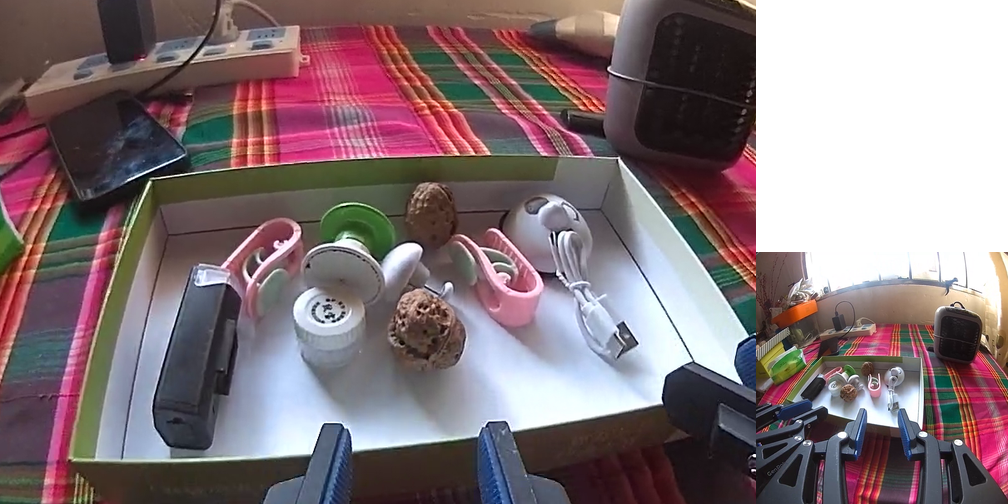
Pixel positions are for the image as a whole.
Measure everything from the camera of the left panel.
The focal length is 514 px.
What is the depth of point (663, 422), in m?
0.158
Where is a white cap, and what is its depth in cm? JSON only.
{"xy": [329, 325], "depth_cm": 18.3}
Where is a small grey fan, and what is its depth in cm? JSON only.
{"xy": [689, 75], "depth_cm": 27.2}
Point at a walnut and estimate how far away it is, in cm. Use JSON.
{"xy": [425, 329], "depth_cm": 17.6}
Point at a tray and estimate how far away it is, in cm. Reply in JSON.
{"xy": [682, 274], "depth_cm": 21.2}
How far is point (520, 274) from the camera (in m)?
0.217
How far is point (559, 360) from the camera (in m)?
0.204
